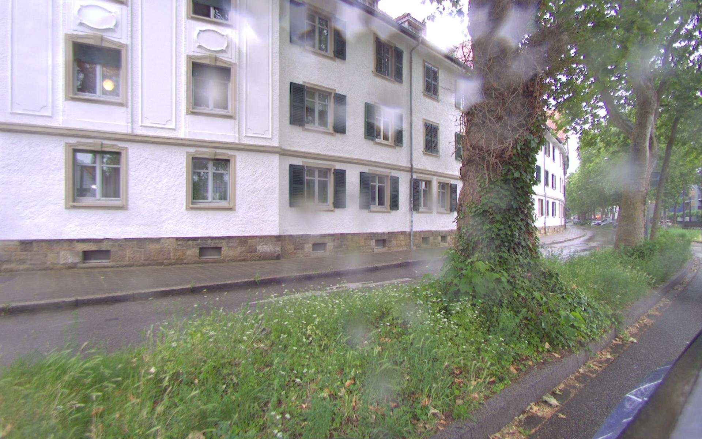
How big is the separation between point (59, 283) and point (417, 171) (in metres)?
14.6

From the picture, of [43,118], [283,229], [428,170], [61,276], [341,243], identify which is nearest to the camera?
[61,276]

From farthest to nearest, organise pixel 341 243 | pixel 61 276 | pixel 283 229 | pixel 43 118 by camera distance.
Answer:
pixel 341 243 > pixel 283 229 > pixel 43 118 > pixel 61 276

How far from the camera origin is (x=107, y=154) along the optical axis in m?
11.0

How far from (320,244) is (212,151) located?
517 centimetres

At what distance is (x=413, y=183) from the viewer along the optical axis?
17.6 meters

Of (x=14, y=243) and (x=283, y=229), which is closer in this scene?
(x=14, y=243)

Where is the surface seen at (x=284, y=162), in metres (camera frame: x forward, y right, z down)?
(13.25, -2.26, -1.84)

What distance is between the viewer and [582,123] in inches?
729

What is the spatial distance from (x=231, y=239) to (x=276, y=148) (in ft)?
11.1

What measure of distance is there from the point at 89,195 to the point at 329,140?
8.26 m

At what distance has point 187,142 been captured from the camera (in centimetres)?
1155

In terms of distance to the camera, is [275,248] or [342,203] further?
[342,203]

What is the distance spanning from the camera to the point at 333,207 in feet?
47.5

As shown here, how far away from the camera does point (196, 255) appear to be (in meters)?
11.6

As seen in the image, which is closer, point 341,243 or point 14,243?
point 14,243

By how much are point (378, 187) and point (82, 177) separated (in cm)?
1128

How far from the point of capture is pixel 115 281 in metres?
8.58

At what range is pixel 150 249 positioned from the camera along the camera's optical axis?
11090mm

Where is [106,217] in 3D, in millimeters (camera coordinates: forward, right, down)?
(10738, -7078, 65)

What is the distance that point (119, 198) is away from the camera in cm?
1100

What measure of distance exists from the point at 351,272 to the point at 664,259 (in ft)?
25.1

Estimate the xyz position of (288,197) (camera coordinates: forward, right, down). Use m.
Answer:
(13.37, -2.12, -0.63)
